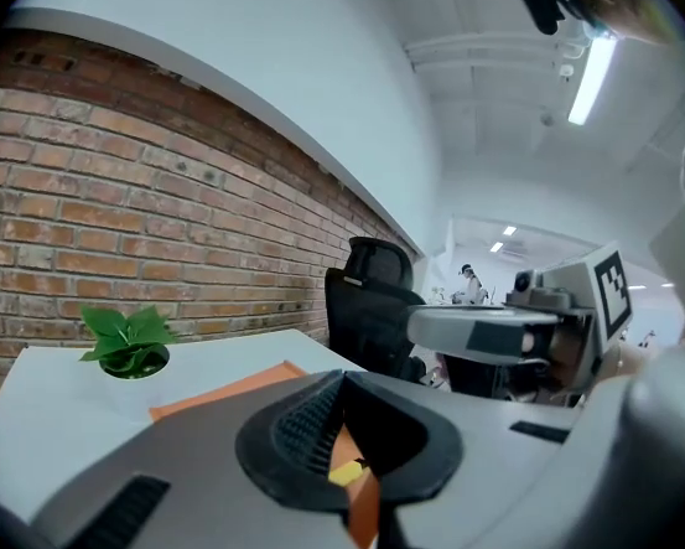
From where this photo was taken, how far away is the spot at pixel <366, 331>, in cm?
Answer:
71.1
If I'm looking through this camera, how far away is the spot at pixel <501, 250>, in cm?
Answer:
355.2
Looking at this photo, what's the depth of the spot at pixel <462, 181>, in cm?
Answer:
228.6
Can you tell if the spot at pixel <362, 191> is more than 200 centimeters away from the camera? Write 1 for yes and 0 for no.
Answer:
0
